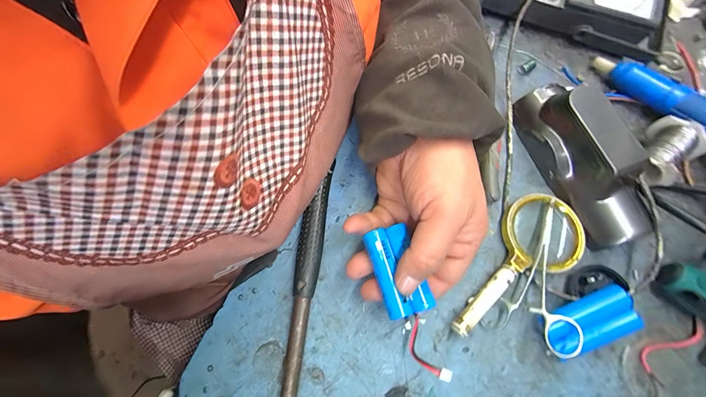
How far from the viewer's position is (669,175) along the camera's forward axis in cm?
26.2

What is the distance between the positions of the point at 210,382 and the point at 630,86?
0.474 metres

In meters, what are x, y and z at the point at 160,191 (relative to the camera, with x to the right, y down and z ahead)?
(-0.081, -0.003, 0.132)

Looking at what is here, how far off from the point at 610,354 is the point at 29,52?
15.61 inches

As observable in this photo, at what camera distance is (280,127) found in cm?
18.0

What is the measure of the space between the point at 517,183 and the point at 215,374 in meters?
0.312

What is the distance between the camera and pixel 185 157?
124 millimetres

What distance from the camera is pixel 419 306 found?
23.0cm

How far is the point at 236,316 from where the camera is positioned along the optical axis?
10.38 inches

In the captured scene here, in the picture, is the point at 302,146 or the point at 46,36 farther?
the point at 302,146

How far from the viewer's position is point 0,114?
0.377 ft

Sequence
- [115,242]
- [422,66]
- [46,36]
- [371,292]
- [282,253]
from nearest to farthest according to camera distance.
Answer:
[46,36]
[115,242]
[422,66]
[371,292]
[282,253]

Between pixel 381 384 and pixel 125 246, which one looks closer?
pixel 125 246

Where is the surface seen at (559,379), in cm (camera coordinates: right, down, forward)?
(16.2, 14.2, 24.8)

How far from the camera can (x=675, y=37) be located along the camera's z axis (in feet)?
1.186

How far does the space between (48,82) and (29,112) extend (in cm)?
1.3

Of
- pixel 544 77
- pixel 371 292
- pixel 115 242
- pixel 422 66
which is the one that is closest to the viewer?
pixel 115 242

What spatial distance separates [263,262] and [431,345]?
157mm

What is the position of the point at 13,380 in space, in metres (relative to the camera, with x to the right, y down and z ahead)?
(-0.181, 0.097, 0.169)

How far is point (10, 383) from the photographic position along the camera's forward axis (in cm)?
16.7

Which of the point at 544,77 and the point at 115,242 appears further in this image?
the point at 544,77

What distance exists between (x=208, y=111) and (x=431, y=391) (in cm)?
25.0

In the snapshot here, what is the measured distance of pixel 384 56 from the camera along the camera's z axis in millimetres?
236
